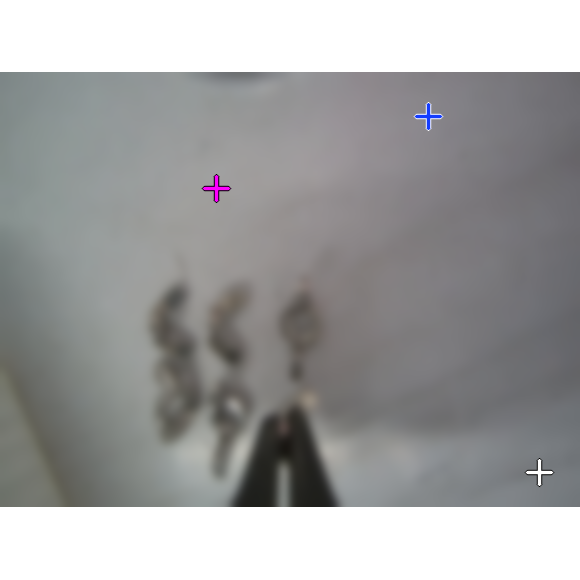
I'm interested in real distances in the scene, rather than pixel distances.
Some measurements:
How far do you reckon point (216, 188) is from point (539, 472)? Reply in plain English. It comes to 18.5 cm.
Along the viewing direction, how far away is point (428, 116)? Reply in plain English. About 10.9 cm.
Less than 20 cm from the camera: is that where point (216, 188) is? yes
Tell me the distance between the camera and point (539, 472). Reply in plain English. Somewhere near 10.1 cm.
